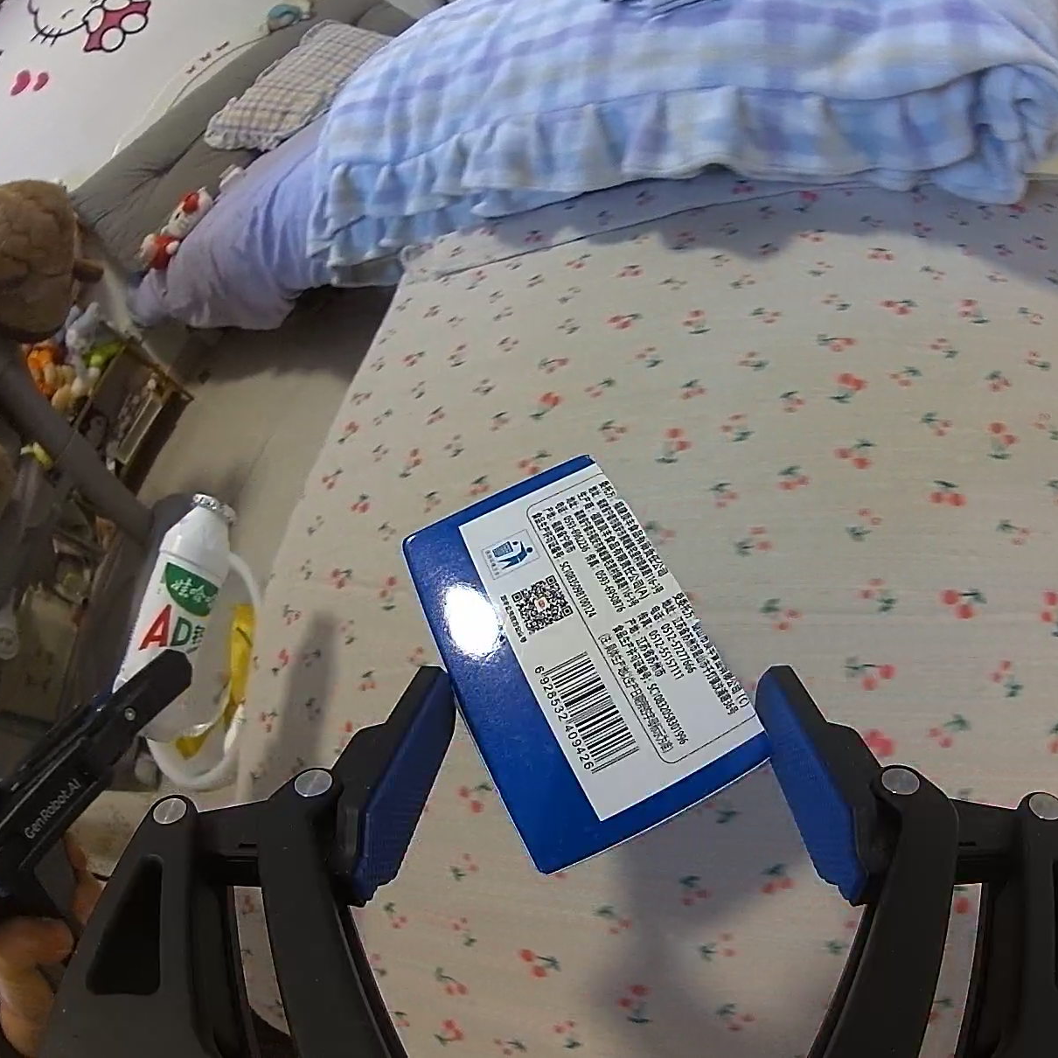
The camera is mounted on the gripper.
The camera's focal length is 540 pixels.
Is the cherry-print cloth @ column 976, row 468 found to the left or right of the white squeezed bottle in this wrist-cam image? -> Right
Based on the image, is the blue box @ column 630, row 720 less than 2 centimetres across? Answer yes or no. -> No
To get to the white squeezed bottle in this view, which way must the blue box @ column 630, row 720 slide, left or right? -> Left
